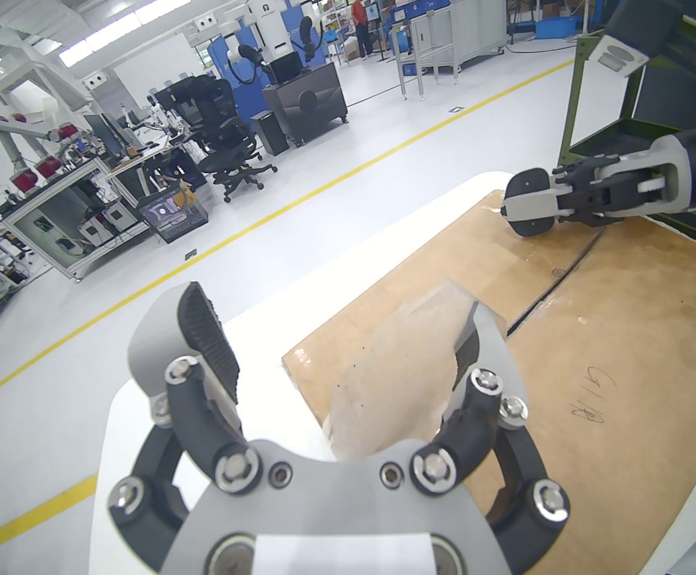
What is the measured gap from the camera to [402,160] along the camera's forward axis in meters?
2.221

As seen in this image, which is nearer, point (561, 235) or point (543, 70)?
point (561, 235)

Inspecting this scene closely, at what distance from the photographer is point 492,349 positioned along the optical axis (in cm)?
9.4

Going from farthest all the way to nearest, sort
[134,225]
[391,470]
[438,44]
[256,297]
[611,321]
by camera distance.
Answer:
[438,44] → [134,225] → [256,297] → [611,321] → [391,470]

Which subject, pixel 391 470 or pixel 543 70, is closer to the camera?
pixel 391 470

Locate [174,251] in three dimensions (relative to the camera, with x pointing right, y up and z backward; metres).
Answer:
(-1.595, 0.328, -2.319)

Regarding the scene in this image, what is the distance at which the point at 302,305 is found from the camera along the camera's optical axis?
0.515 metres

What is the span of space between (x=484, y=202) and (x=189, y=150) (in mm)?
4329

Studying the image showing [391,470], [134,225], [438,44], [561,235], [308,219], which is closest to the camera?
[391,470]

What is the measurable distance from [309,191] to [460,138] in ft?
4.494

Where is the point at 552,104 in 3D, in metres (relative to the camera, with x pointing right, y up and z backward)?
(1.786, 1.595, -2.191)

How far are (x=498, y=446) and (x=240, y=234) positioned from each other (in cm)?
233.5

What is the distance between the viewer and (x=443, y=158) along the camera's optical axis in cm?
205.8

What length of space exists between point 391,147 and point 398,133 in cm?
31.8

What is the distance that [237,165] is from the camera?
8.948 feet

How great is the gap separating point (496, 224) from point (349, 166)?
242.9 cm

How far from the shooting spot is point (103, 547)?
0.308 m

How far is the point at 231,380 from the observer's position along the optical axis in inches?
4.16

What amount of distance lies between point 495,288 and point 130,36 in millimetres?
7576

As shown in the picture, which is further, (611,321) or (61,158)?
(61,158)

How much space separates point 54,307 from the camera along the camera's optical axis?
2.338 meters

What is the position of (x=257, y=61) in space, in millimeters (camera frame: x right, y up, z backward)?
(-1016, 2524, -2798)

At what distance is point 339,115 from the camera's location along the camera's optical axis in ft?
11.000
